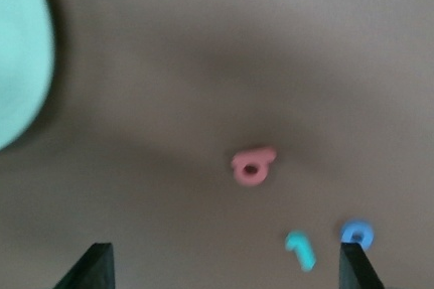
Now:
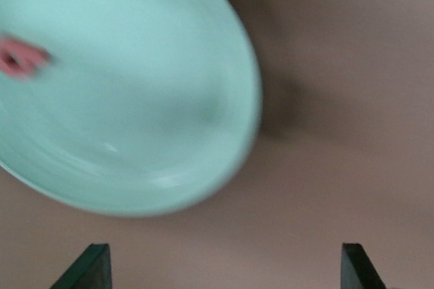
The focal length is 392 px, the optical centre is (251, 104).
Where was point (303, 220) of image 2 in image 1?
[117, 199]
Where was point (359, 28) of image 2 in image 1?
[162, 8]
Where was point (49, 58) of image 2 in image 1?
out of view
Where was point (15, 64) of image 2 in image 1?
out of view
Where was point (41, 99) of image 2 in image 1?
out of view
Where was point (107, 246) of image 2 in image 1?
on the gripper
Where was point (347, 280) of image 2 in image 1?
on the gripper
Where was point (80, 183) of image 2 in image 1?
out of view
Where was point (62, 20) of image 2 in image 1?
out of view
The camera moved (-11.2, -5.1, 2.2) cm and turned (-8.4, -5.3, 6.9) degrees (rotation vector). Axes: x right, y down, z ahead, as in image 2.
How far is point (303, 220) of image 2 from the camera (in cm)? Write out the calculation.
Match in image 1: (117, 199)
Lens distortion: small
Corrected for the turn = (117, 199) rotated by (8.4, 5.3, -6.9) degrees = (168, 151)
Parallax in x = 168 - 303 = -135 px
Pixels from centre = 168 - 251 = -83 px
Depth = (focal length * move right - pixels from centre * move ahead) / parallax = (392 * (-11.2) - (-83) * 2.2) / (-135) = (-4390.4 - (-182.6)) / (-135) = -4207.8 / (-135) = 31.2 cm
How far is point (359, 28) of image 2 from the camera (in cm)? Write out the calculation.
Match in image 1: (162, 8)
Lens distortion: small
Corrected for the turn = (162, 8) rotated by (8.4, 5.3, -6.9) degrees = (182, -43)
Parallax in x = 182 - 359 = -177 px
Pixels from centre = 182 - 251 = -69 px
Depth = (focal length * move right - pixels from centre * move ahead) / parallax = (392 * (-11.2) - (-69) * 2.2) / (-177) = (-4390.4 - (-151.8)) / (-177) = -4238.6 / (-177) = 23.9 cm
